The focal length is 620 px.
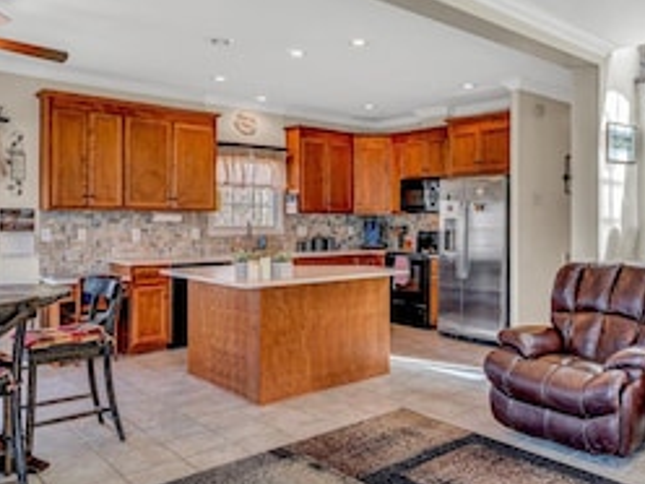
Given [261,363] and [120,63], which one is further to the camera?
[120,63]

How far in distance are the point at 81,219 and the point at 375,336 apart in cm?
332

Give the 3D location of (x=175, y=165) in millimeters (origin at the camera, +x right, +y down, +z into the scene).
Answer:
(-1435, -827, 6945)

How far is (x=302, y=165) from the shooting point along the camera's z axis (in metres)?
7.96

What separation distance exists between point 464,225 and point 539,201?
871 millimetres

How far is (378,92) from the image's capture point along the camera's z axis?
668 centimetres

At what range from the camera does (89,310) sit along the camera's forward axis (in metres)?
4.42

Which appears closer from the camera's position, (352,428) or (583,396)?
(583,396)

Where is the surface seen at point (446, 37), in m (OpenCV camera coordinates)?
(0.99, -1.56, 4.59)

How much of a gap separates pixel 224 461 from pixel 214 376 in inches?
62.1

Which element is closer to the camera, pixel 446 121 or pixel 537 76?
pixel 537 76

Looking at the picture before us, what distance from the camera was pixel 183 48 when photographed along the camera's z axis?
531cm

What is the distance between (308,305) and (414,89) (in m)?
2.93

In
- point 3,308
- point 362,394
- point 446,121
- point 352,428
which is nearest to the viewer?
point 3,308

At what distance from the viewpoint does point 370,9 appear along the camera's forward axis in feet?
13.3

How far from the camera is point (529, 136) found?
6064mm

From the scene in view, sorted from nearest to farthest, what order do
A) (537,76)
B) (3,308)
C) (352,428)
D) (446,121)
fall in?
1. (3,308)
2. (352,428)
3. (537,76)
4. (446,121)

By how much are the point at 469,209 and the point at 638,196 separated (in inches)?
79.0

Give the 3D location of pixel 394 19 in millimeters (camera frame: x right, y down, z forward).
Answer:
(542, -1544, 4232)

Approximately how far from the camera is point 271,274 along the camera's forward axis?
5.04 meters

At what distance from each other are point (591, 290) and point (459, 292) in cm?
303

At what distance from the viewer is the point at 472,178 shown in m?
6.61

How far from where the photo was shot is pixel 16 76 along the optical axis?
6.17 m
